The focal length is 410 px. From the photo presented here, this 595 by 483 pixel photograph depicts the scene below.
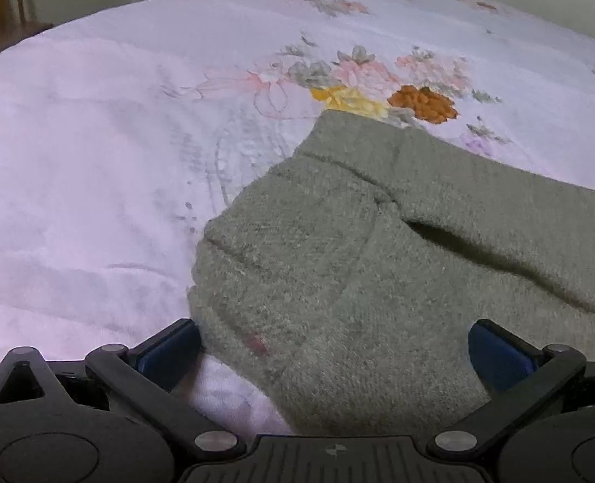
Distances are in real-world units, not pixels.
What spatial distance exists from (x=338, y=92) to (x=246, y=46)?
0.125m

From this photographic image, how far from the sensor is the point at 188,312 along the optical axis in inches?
6.22

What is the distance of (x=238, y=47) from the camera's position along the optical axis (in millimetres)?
373

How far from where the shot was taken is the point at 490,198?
0.580 feet

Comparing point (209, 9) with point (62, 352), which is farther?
point (209, 9)

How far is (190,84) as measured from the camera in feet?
0.997

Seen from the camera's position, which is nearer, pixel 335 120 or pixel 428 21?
pixel 335 120

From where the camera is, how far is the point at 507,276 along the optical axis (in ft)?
0.505

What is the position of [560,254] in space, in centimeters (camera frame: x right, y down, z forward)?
(11.9, 0.7, 16.0)

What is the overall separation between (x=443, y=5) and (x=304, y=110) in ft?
2.053

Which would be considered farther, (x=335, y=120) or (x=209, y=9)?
(x=209, y=9)

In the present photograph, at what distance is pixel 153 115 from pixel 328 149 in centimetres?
14.9

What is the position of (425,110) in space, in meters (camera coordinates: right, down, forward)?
(0.107, -0.111, 0.323)

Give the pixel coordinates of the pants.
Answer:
(390, 263)

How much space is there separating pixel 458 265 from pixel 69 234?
0.177 meters

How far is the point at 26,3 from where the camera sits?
1.333 m

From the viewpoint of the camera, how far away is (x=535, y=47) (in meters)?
0.546

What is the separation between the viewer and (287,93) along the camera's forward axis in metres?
0.311

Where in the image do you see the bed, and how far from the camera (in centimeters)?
[63, 174], 21.0 centimeters
